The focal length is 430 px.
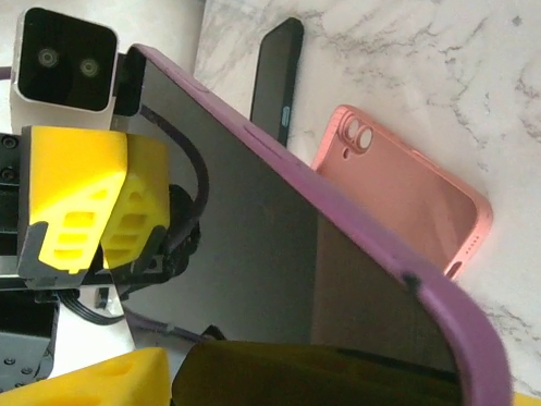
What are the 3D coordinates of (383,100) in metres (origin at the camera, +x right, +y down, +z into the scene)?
(0.076, -0.069, 0.290)

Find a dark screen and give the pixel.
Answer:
(275, 225)

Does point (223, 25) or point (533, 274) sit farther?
point (223, 25)

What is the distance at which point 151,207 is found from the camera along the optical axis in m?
0.152

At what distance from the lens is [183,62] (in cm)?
79.5

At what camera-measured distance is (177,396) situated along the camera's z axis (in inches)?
4.37

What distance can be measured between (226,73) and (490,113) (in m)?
0.422

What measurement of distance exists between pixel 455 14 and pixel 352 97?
9.2 cm

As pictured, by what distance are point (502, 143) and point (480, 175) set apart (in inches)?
0.73

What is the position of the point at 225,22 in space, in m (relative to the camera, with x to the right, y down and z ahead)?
(-0.065, -0.262, 0.621)

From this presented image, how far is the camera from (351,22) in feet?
1.112

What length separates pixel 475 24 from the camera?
0.766 ft

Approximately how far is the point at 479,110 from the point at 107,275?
0.659 ft

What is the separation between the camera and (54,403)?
71 millimetres

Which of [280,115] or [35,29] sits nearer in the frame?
[35,29]

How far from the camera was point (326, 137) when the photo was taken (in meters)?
0.331

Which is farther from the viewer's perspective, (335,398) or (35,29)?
(35,29)

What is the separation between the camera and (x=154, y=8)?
766 millimetres

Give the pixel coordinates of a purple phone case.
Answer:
(384, 258)
